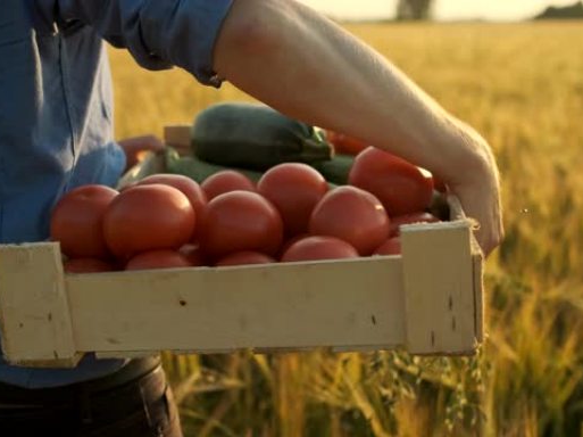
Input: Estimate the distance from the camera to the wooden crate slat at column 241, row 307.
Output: Roughly 1.25 m from the viewpoint.
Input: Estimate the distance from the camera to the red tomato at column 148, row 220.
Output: Depth: 1.28 m.
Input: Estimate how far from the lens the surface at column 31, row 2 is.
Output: That's 1.31 m.
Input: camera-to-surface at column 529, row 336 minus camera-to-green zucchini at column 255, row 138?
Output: The gap is 0.28 m.
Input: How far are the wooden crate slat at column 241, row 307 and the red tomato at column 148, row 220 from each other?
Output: Somewhere around 0.11 m.
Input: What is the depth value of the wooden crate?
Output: 1.25 m or so.
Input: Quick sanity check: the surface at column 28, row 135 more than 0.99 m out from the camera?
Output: Yes.
